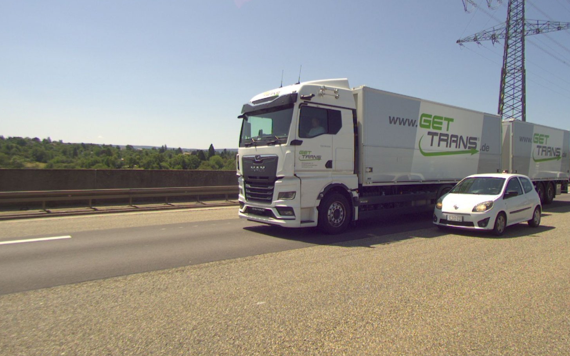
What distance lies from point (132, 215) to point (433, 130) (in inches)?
390

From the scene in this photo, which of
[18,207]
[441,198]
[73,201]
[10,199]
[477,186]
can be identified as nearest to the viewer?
[441,198]

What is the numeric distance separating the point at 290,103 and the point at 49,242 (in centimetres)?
579

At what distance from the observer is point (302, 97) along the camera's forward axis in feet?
28.7

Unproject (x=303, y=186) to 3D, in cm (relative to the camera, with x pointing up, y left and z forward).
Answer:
(-18, -44, 874)

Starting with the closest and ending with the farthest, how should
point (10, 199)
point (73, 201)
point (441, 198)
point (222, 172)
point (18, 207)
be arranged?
point (441, 198), point (10, 199), point (18, 207), point (73, 201), point (222, 172)

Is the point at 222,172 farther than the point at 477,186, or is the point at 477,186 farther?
the point at 222,172

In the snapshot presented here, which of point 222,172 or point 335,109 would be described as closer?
point 335,109

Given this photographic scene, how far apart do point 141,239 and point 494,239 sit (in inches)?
303

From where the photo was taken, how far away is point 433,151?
11.9 metres

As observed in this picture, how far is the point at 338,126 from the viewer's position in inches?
372

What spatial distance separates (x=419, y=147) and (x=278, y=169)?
188 inches

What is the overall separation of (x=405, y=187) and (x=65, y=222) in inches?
398

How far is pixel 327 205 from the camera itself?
9109 mm

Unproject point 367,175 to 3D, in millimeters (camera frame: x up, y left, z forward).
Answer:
(71, -2124, 9884)

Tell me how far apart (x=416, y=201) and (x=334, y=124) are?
13.2ft

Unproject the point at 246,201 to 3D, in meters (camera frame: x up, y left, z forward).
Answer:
(-0.58, 0.97, 9.96)

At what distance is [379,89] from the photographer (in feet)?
33.3

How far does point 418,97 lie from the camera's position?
1119 cm

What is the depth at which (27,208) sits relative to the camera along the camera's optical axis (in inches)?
512

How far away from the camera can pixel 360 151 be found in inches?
388

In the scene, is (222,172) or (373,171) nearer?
(373,171)

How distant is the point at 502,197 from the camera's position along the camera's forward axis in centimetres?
916
